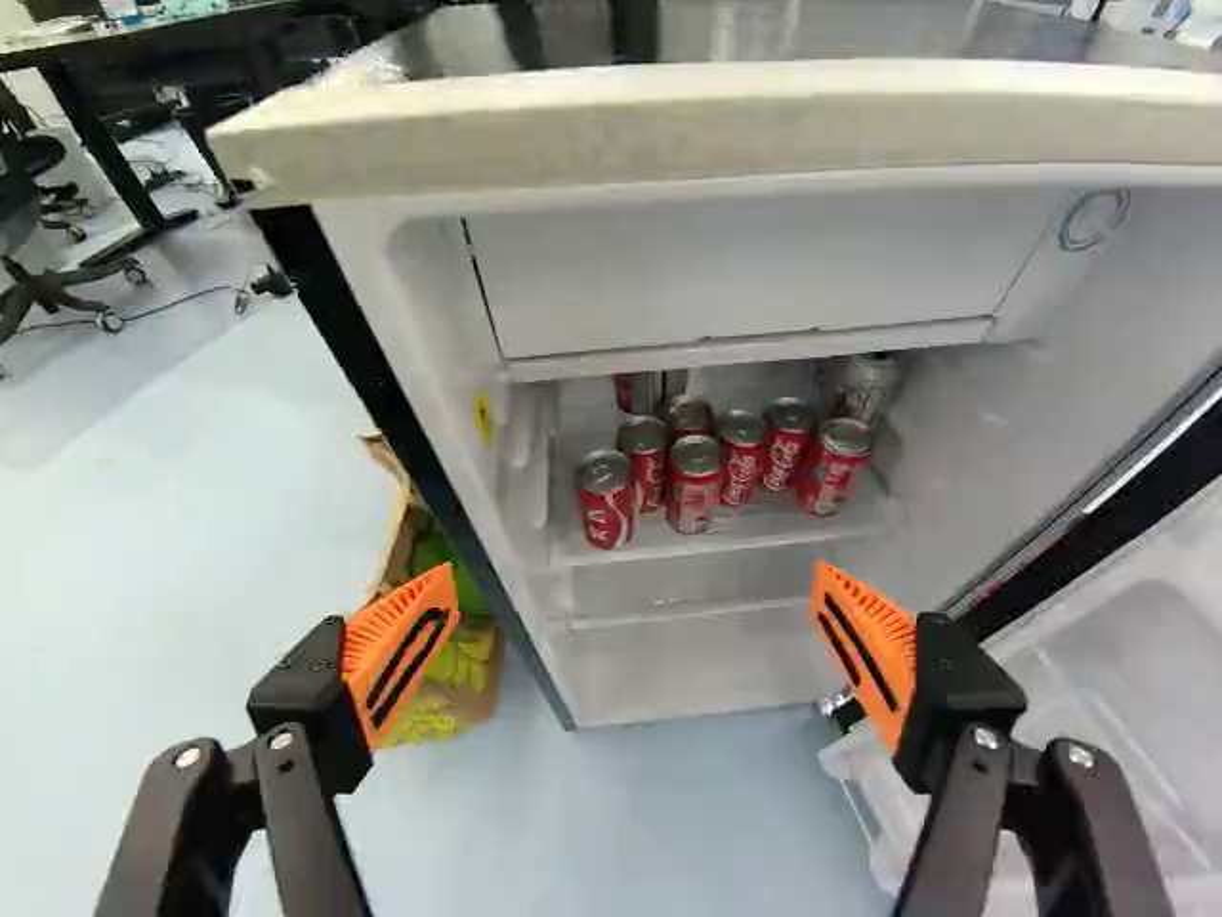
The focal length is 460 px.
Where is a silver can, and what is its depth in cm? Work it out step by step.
Position in the image: (867, 383)
Endpoints: (838, 379), (894, 393)
Span in the image = sqrt((894 - 838)^2 + (393 - 379)^2) = 58 px
True span: about 5.7 cm
Depth = focal length * true span / span in the image = 460 * 5.7 / 58 = 45.2 cm
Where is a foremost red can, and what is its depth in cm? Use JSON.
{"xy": [791, 415], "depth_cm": 47.8}
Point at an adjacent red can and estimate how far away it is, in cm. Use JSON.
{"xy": [604, 472], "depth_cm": 43.4}
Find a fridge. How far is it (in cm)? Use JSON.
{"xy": [524, 201], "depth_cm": 14.6}
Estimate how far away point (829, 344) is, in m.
0.317
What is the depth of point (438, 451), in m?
0.232
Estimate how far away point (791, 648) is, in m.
0.772
